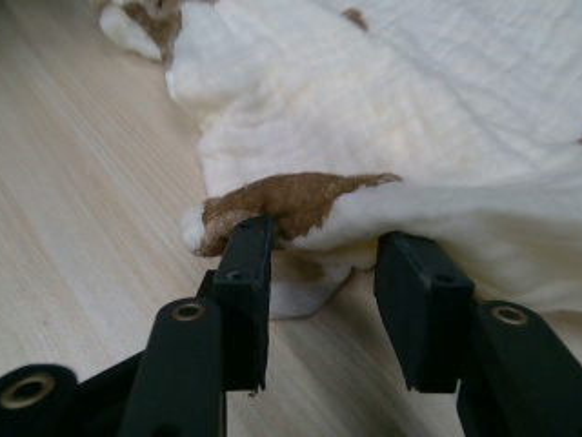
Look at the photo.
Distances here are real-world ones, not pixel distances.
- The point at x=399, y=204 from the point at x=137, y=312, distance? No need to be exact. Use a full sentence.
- The vector from the point at x=399, y=204 to the point at x=137, y=312 has a length of 9 cm.
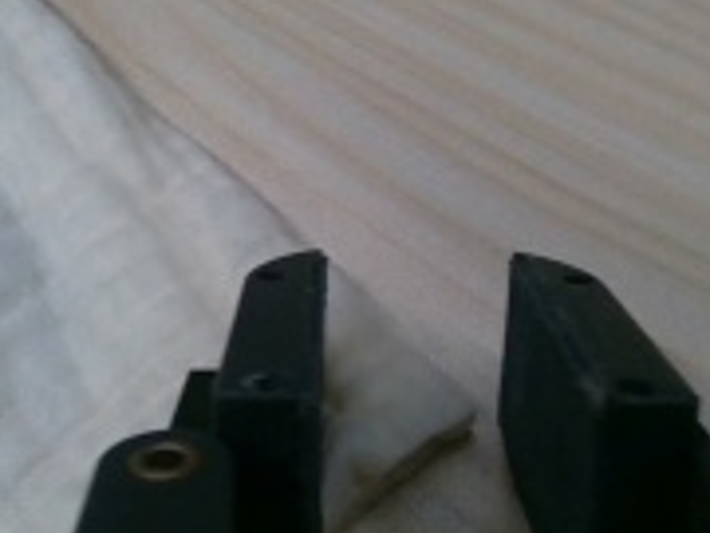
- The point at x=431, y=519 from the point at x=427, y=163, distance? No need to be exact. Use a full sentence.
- The vector from the point at x=431, y=519 to the point at x=427, y=163 has a length of 5 cm.
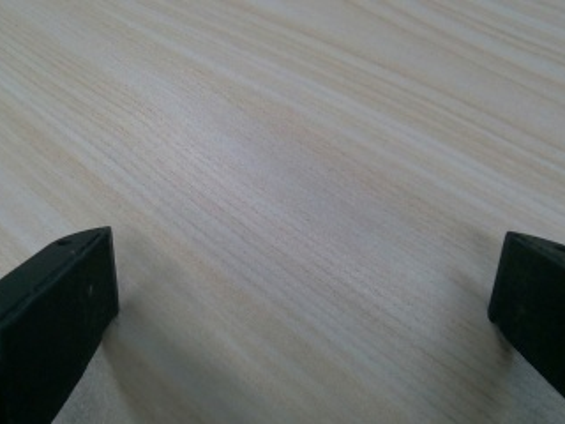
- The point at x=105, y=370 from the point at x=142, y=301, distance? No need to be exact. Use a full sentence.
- The vector from the point at x=105, y=370 to the point at x=142, y=301 has a length of 2 cm.
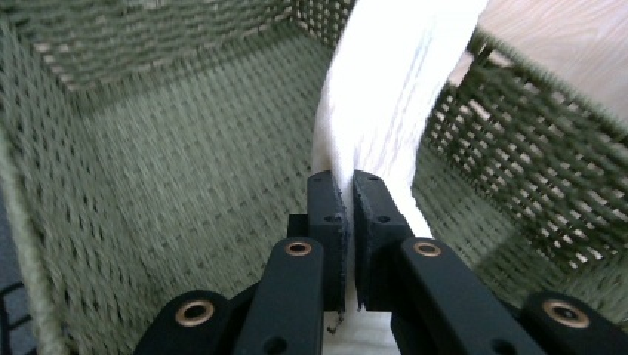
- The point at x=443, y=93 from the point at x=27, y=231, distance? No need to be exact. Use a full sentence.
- The vector from the point at x=443, y=93 to the point at x=27, y=231 has a length of 26 cm.
